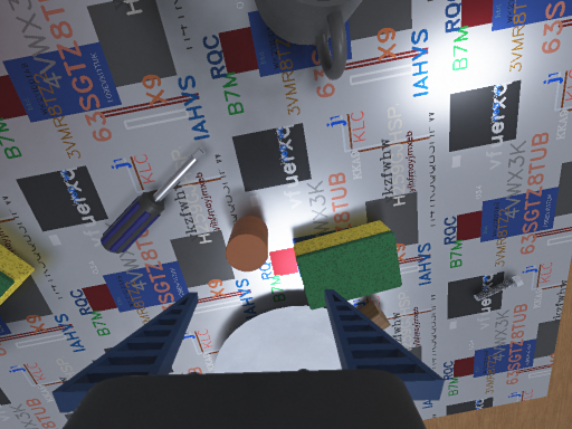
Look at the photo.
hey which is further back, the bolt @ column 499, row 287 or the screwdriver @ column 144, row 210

The bolt.

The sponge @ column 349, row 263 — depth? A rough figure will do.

~11 inches.

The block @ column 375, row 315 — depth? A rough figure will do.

~12 inches.

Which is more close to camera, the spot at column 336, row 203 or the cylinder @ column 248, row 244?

The cylinder @ column 248, row 244.

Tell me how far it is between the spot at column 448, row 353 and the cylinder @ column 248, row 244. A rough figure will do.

~13 inches.

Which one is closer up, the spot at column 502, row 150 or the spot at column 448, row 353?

The spot at column 502, row 150.

